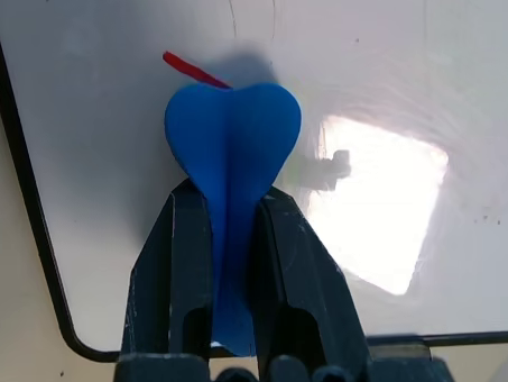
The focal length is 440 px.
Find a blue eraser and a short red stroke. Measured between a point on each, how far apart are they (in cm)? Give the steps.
Blue eraser: pixel (231, 136), depth ≈ 10.8 cm
Short red stroke: pixel (192, 70), depth ≈ 12.1 cm
Gap in the image plane ≈ 2.1 cm
Depth gap = 12.1 - 10.8 = 1.3 cm
Distance = √(gap in the image plane² + depth gap²) = √(2.1² + 1.3²) = 2.5 cm
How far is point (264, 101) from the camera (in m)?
0.11
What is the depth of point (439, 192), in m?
0.14
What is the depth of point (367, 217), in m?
0.14
